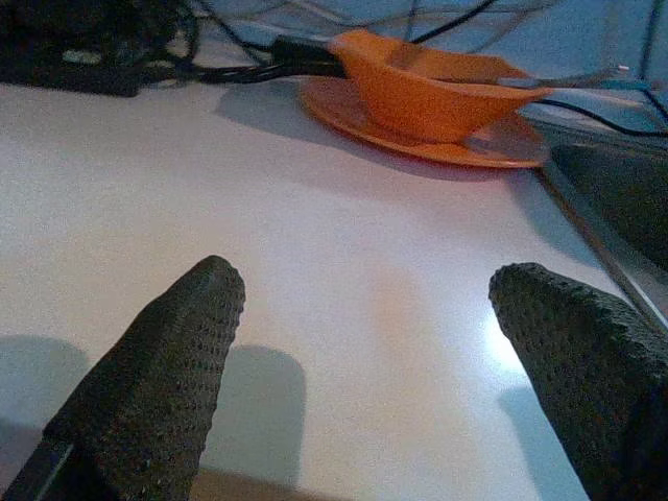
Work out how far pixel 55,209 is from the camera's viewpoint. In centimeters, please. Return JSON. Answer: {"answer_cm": 20.6}
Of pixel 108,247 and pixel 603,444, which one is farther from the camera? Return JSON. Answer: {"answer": "pixel 108,247"}
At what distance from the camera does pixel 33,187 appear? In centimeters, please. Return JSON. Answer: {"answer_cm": 21.9}
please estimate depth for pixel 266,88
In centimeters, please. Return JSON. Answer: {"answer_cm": 42.0}
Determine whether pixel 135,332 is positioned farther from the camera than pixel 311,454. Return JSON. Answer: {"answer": false}
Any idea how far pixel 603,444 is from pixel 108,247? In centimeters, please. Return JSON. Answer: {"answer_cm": 19.2}
